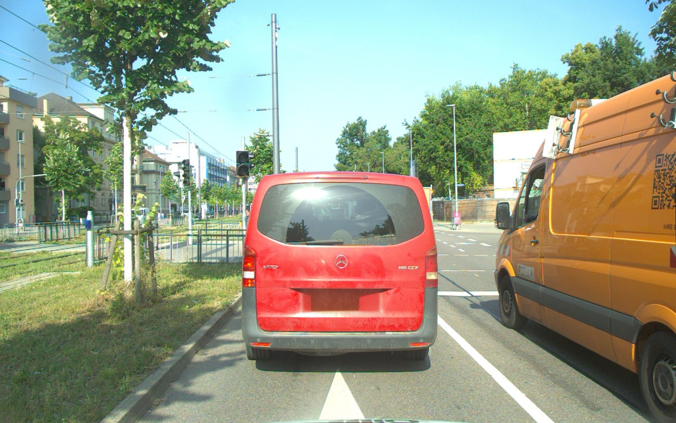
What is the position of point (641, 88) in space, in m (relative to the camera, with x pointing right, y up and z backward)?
(2.52, 0.96, -4.80)

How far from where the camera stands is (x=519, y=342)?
6.69 m

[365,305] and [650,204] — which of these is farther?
[365,305]

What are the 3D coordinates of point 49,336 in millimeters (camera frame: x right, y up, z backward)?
(-3258, -1351, -6296)

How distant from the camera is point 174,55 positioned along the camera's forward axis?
8.00 meters

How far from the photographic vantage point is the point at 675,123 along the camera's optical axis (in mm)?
4074

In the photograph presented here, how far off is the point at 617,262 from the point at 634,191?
1.94 ft

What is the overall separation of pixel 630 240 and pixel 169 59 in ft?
20.6

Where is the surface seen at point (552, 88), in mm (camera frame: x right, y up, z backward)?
(28647, 15571, -77731)

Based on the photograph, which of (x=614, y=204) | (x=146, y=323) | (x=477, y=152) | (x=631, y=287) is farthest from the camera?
(x=477, y=152)

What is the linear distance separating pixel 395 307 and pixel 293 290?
0.90 metres

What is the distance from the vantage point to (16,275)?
13.8 m

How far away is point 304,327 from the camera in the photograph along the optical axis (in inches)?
191

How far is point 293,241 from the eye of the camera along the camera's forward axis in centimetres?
495

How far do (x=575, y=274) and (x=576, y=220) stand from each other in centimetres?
52

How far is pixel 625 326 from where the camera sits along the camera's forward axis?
183 inches

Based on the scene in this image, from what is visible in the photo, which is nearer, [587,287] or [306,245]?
[306,245]

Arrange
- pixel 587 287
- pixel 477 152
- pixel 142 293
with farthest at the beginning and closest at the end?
pixel 477 152, pixel 142 293, pixel 587 287

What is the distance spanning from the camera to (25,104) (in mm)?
67209

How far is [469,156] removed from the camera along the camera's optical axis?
73487mm

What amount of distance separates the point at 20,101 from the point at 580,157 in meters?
73.3

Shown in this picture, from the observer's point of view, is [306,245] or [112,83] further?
[112,83]

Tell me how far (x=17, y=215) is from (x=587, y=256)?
72.8m
